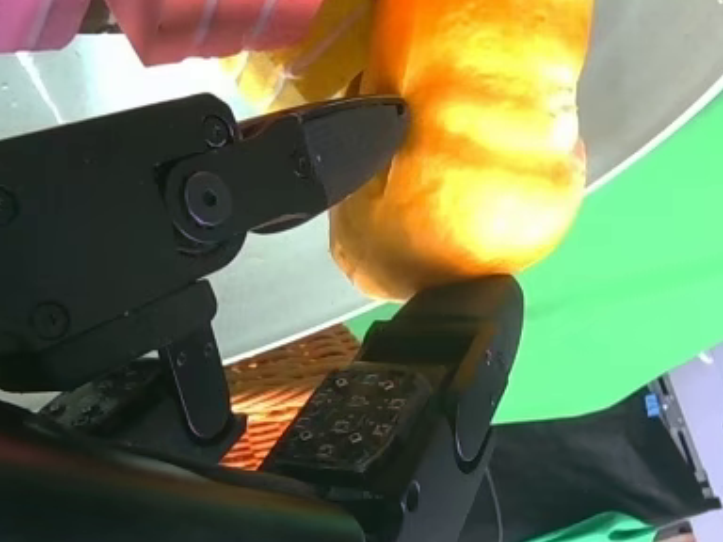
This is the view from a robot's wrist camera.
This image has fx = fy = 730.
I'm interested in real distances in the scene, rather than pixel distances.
the point at x=530, y=317 distance from the point at x=622, y=362 - 165 millimetres
camera depth of the point at x=599, y=302 - 468 millimetres
the point at x=626, y=473 depth - 1022 millimetres
measured distance the point at x=471, y=520 to the point at x=599, y=302 - 551 millimetres
distance from the point at x=569, y=382 to the point at x=626, y=473 - 511 millimetres
greater camera distance (the point at x=530, y=317, the point at x=622, y=362) - The point at x=622, y=362
the point at x=471, y=520 depth (from camera) - 927 millimetres
distance to the point at x=522, y=471 minus distance to the point at x=569, y=382 - 386 millimetres
